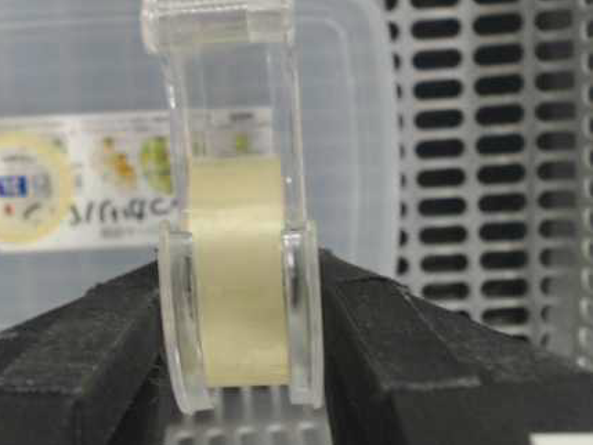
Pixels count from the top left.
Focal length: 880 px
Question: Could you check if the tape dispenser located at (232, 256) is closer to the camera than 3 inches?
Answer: no

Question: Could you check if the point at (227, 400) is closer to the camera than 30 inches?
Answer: yes

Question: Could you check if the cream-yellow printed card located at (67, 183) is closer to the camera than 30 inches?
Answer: yes

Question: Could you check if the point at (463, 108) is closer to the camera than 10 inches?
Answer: no

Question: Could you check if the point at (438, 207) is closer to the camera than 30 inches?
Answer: yes

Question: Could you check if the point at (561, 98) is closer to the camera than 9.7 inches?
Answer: no

